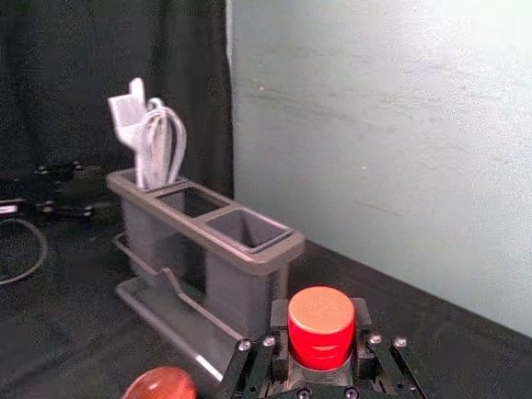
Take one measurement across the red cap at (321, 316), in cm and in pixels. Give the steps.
True span ≈ 3.0 cm
Edge pixels: (321, 286), (321, 370)
Apparent span = 370 - 286 = 84 px
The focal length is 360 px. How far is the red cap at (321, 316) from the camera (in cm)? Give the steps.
Distance from the camera = focal length * true span / apparent span = 360 * 3.0 / 84 = 12.9 cm
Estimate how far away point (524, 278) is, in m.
0.714
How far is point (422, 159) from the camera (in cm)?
77.4
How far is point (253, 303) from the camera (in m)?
0.299
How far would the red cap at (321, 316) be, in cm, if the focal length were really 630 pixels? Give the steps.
Distance from the camera = focal length * true span / apparent span = 630 * 3.0 / 84 = 22.5 cm
